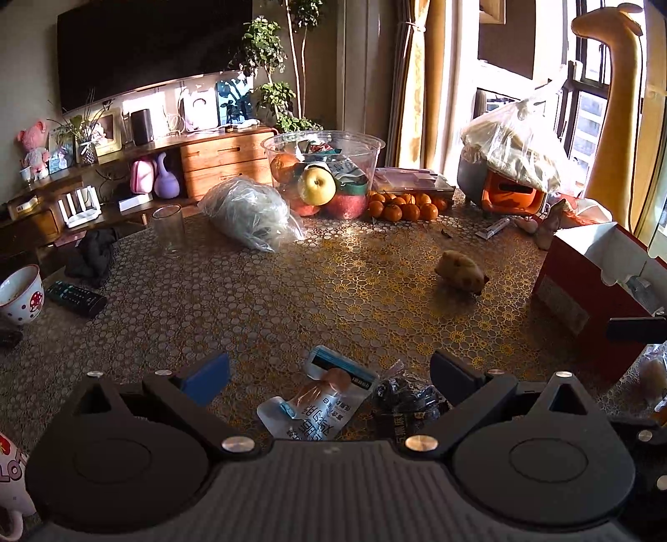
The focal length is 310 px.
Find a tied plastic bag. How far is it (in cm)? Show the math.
Location: (249, 211)
Opposite edges: (231, 238), (278, 193)
Span in the image = √((278 - 231)² + (238 - 193)²) = 65 px
Real span ≈ 10.8 cm
Distance from the camera = focal length · real span / span in the image = 310 · 10.8 / 65 = 51.5 cm
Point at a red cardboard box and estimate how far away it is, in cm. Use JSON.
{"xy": [587, 266], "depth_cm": 30.8}
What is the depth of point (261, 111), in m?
1.603
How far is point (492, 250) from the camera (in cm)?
52.3
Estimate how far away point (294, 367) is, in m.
0.321
